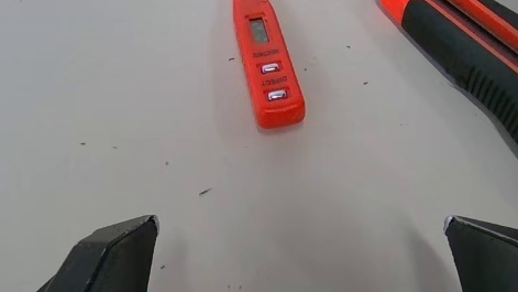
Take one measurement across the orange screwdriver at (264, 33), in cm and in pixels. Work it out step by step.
True size ≈ 1.6 cm
Edges: (237, 40), (280, 30)
Size in pixels = √((280 - 237)² + (40 - 30)²) = 44 px
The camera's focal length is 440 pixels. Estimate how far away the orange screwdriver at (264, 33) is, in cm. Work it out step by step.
Distance = focal length × true size / size in pixels = 440 × 1.6 / 44 = 16.0 cm
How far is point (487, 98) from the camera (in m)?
0.14
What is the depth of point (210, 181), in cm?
13.6
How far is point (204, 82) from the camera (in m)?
0.16
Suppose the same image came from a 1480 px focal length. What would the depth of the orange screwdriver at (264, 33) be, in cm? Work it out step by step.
Distance = focal length × true size / size in pixels = 1480 × 1.6 / 44 = 53.8 cm
